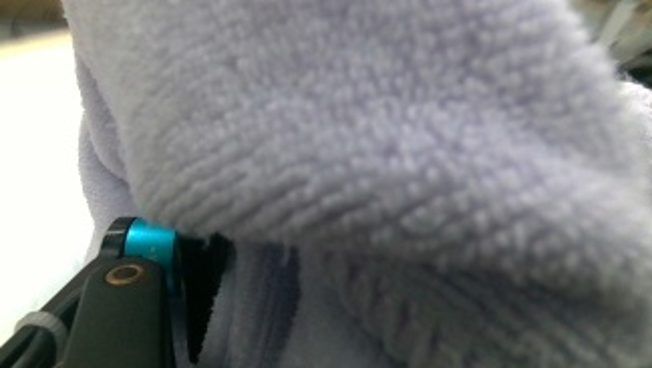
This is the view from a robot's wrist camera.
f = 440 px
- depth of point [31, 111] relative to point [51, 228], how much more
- 71 millimetres
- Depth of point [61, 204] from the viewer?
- 214 millimetres
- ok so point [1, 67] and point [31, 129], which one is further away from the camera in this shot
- point [1, 67]
